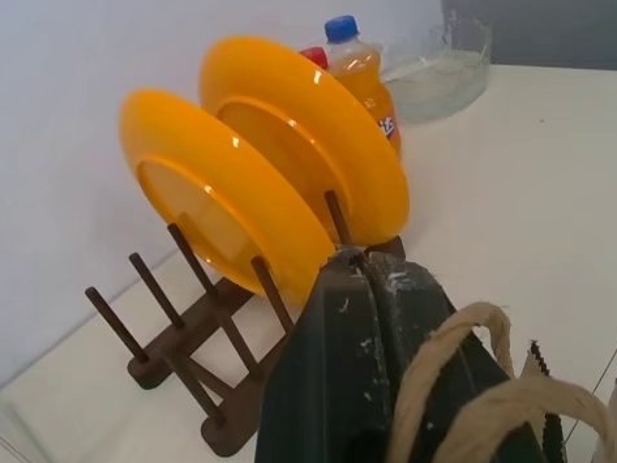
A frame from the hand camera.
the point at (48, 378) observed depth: 443 mm
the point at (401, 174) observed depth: 320 mm
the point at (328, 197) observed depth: 337 mm
